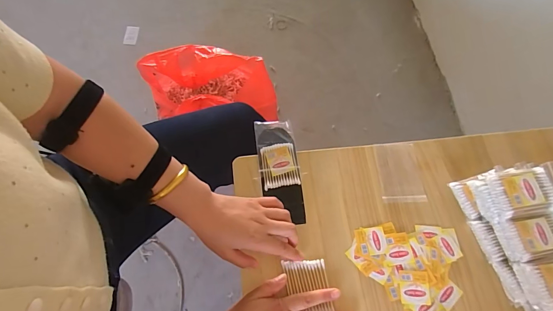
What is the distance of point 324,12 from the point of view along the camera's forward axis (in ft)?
4.501

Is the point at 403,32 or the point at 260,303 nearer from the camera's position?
the point at 260,303

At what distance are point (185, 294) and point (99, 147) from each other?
724 mm

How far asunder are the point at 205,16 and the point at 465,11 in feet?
4.018

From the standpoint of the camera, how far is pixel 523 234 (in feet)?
1.503

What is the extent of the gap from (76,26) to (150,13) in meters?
0.326

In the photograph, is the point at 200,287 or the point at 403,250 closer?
the point at 403,250

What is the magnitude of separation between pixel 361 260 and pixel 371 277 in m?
0.027

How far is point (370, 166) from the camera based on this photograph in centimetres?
55.7

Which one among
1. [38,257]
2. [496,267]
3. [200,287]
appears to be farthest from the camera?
[200,287]

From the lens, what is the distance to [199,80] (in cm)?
90.0

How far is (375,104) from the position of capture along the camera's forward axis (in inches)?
47.67

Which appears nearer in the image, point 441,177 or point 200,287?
point 441,177

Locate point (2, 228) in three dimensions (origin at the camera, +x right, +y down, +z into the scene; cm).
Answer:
(-15.2, 4.1, 17.5)

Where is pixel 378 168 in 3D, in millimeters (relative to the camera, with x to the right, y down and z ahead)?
(168, 21, 557)

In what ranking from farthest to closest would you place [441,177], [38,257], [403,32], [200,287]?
[403,32] → [200,287] → [441,177] → [38,257]

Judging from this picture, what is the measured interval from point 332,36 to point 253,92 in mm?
514

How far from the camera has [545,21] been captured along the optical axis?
142.0cm

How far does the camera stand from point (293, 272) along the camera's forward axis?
1.581 feet

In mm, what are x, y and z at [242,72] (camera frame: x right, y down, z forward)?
(-111, -271, 1067)

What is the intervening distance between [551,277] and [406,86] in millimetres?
899

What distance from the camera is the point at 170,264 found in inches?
37.93

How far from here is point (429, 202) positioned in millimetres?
542
